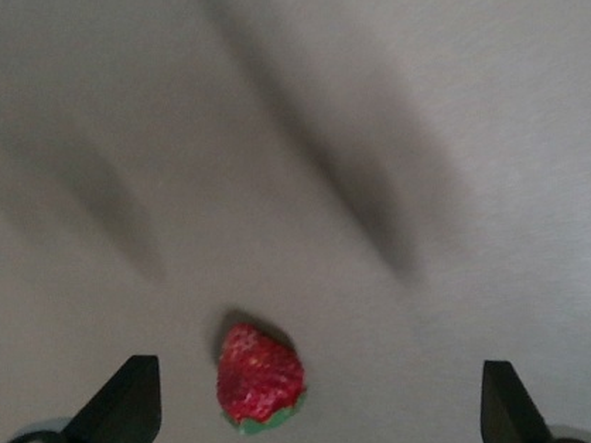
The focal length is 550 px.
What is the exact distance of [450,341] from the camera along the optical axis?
0.658 ft

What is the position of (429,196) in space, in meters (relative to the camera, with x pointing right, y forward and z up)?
(0.045, 0.182, 0.009)

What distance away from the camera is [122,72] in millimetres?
182

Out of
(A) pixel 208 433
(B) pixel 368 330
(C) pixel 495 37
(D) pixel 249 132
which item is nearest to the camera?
(C) pixel 495 37

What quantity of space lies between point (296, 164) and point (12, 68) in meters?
0.098

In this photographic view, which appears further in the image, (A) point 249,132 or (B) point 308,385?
(B) point 308,385

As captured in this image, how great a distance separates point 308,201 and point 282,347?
0.187 ft

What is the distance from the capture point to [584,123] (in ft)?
0.546

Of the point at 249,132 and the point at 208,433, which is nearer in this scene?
the point at 249,132

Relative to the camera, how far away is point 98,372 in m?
0.224

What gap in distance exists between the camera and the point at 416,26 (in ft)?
0.537

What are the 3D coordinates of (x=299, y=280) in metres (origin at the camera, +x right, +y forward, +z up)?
(0.002, 0.200, -0.021)

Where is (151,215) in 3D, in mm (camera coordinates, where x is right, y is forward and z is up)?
(-49, 198, 2)

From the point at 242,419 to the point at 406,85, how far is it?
12.7cm

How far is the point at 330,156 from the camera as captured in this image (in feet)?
0.597

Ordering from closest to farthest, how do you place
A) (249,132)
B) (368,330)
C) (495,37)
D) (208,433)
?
(495,37), (249,132), (368,330), (208,433)

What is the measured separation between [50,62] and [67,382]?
0.122 m

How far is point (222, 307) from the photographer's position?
0.681 feet

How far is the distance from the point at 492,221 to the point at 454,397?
0.237 ft

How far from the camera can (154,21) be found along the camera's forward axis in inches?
6.87

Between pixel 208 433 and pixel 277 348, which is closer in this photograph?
pixel 277 348

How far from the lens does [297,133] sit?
181 millimetres

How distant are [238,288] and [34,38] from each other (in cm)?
10.6
